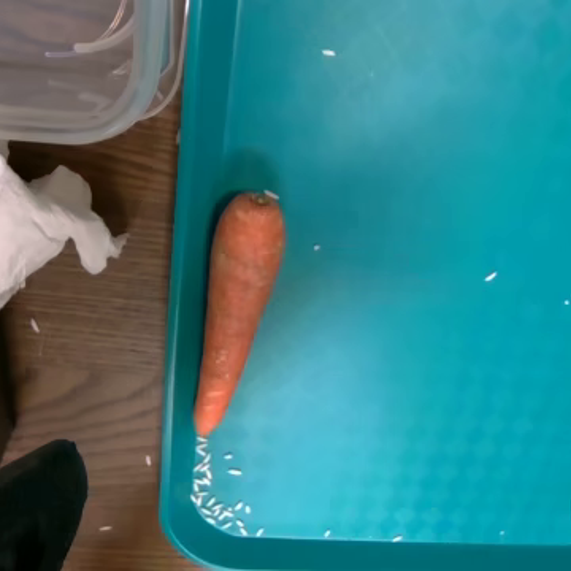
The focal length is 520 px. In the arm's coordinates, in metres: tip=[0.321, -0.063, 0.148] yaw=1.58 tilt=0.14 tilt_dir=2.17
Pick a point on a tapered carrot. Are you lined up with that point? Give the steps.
Tapered carrot: at (246, 251)
Where the gripper would land: (290, 237)
Gap right in the image ≈ -0.018 m
Gap up in the image ≈ 0.002 m
Image right, in the arm's axes = (cos(yaw), sin(yaw)) = (cos(1.58), sin(1.58)) = (-0.009, 1.000)
Image up, in the arm's axes = (-sin(yaw), cos(yaw)) = (-1.000, -0.009)
Move = gap right × image right + gap up × image up = -0.018 × (-0.009, 1.000) + 0.002 × (-1.000, -0.009) = (-0.002, -0.018) m
Goal = tip + move = (0.321, -0.063) + (-0.002, -0.018) = (0.319, -0.081) m
Distance to move = √((-0.002)² + (-0.018)²) = 0.018 m
Lined up (within 0.02 m)? 0.018 < 0.02, so yes
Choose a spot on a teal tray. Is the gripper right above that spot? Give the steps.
Teal tray: at (511, 149)
Where the gripper would land: (290, 237)
Gap right in the image ≈ 0.100 m
Gap up in the image ≈ 0.039 m
Image right, in the arm's axes = (cos(yaw), sin(yaw)) = (cos(1.58), sin(1.58)) = (-0.009, 1.000)
Image up, in the arm's axes = (-sin(yaw), cos(yaw)) = (-1.000, -0.009)
Move = gap right × image right + gap up × image up = 0.100 × (-0.009, 1.000) + 0.039 × (-1.000, -0.009) = (-0.040, 0.100) m
Goal = tip + move = (0.321, -0.063) + (-0.040, 0.100) = (0.281, 0.037) m
Distance to move = √((-0.040)² + 0.100²) = 0.108 m
Lined up (within 0.02 m)? 0.108 ≥ 0.02, so no
